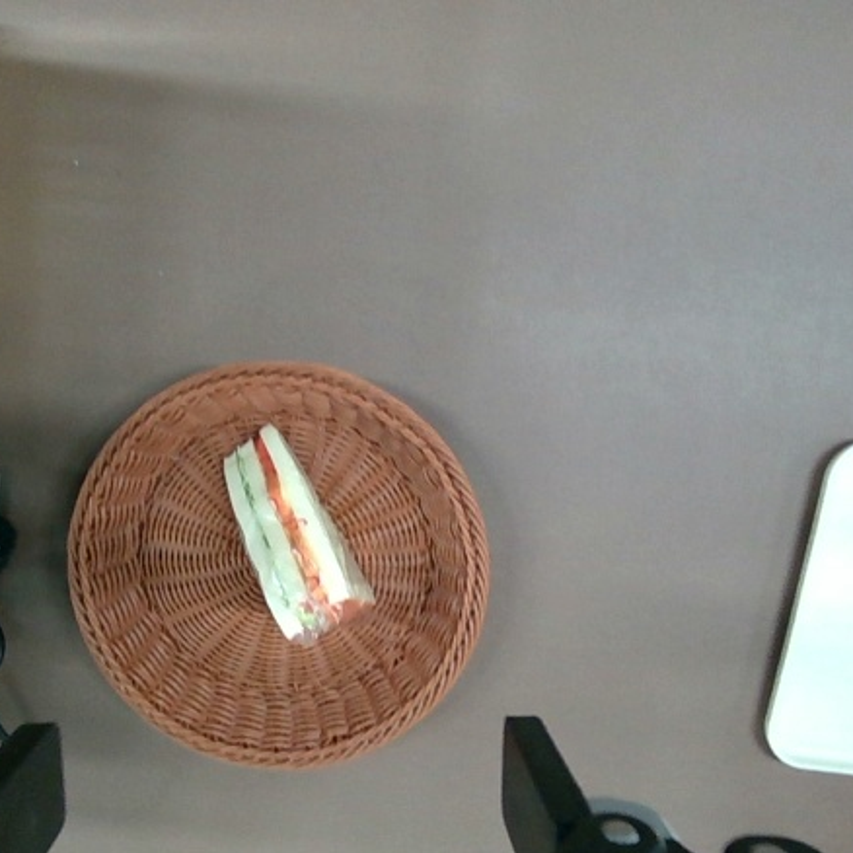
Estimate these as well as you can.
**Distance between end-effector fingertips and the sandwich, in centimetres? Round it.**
32

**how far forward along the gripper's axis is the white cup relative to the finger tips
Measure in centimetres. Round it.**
No white cup in this image

